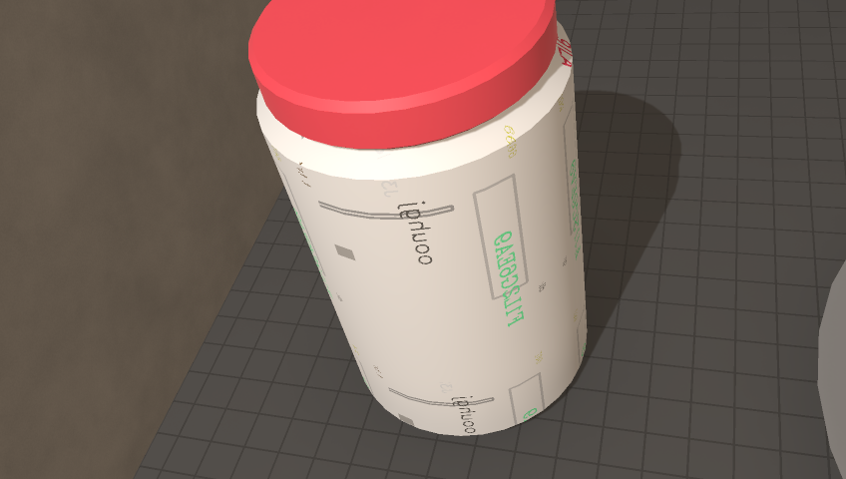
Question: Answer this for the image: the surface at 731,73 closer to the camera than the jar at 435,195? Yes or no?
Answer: No

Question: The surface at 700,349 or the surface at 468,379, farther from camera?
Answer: The surface at 700,349

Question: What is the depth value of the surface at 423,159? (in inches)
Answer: 7.9 in

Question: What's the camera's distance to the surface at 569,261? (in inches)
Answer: 10.1 in

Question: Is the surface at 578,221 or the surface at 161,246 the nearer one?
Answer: The surface at 578,221

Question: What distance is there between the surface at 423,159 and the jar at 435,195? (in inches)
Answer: 0.4 in

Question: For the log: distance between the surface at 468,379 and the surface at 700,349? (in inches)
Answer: 3.8 in

